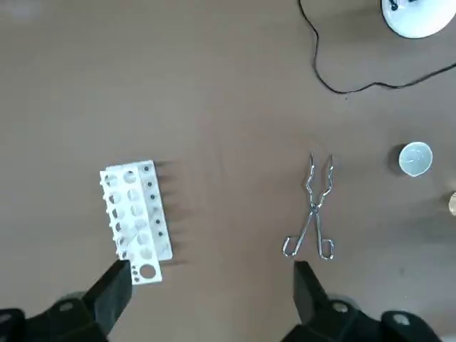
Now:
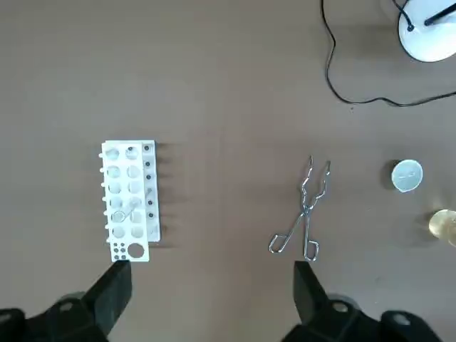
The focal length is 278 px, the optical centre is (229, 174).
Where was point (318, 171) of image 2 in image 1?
[321, 167]
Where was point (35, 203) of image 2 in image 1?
[49, 236]
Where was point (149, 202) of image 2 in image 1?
[157, 221]
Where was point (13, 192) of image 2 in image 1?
[27, 229]
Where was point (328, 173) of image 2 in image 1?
[331, 168]
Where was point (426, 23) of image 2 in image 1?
[410, 0]
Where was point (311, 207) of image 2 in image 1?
[319, 205]
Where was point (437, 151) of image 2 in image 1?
[445, 128]
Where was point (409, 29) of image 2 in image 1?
[393, 8]
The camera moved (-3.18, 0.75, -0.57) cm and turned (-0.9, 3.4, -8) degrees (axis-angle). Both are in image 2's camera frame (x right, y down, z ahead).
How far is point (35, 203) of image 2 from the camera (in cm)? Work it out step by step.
Same point in image 1: (49, 236)
Lens distortion: small
With the camera's turn undone = (49, 236) rotated by (0.9, -3.4, 8) degrees = (18, 206)
Disparity in x = 18 - 35 = -17 px
Pixels from centre = 18 - 229 = -211 px
Depth = (focal length * move right - pixels from centre * move ahead) / disparity = (278 * (-3.18) - (-211) * (-0.57)) / (-17) = (-884.04 - 120.27) / (-17) = -1004.31 / (-17) = 59.1 cm
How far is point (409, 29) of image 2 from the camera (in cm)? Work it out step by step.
Same point in image 1: (393, 8)
Lens distortion: small
With the camera's turn undone = (393, 8) rotated by (0.9, -3.4, 8) degrees = (394, 31)
Disparity in x = 394 - 409 = -15 px
Pixels from centre = 394 - 229 = 165 px
Depth = (focal length * move right - pixels from centre * move ahead) / disparity = (278 * (-3.18) - 165 * (-0.57)) / (-15) = (-884.04 - (-94.05)) / (-15) = -789.99 / (-15) = 52.7 cm
